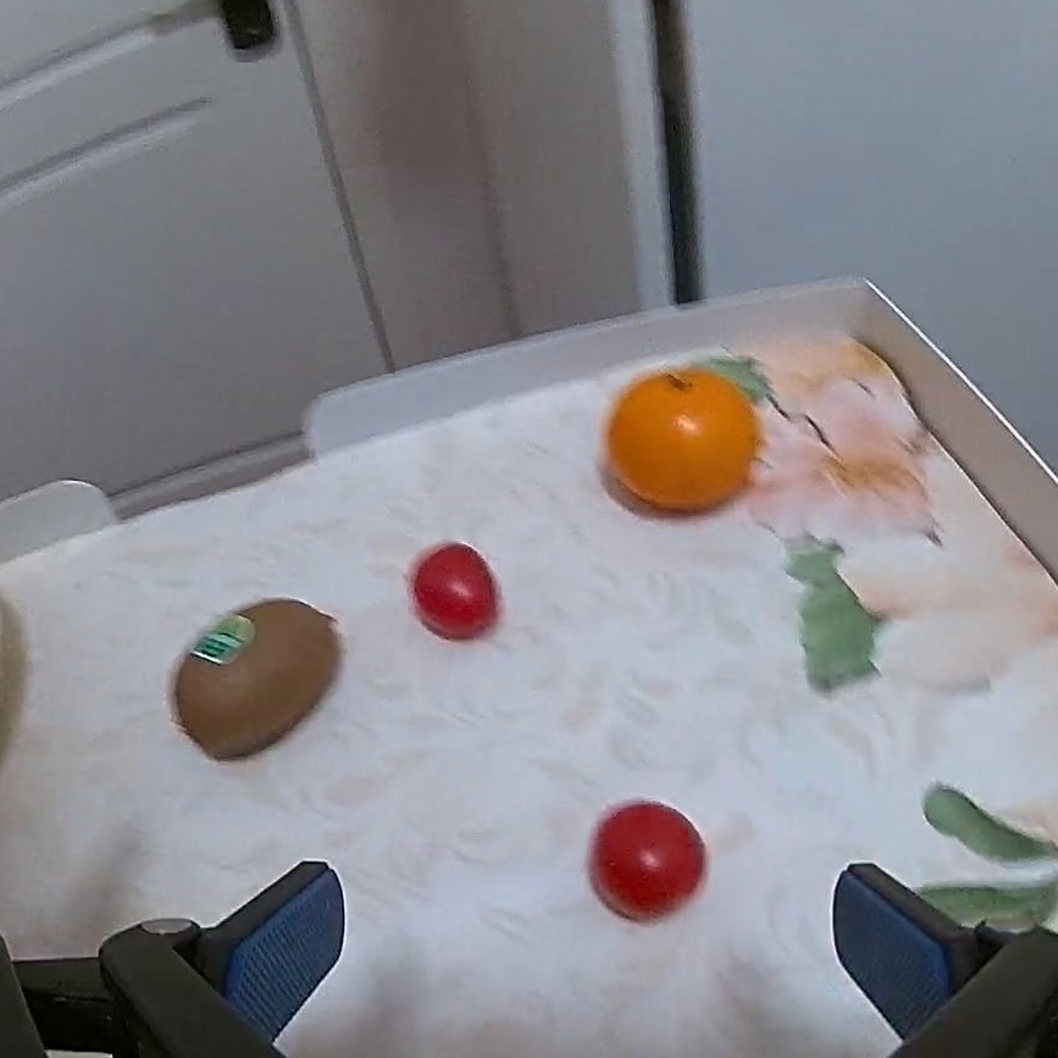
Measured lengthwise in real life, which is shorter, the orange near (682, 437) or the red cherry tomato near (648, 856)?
red cherry tomato
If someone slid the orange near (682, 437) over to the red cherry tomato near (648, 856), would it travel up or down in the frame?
down
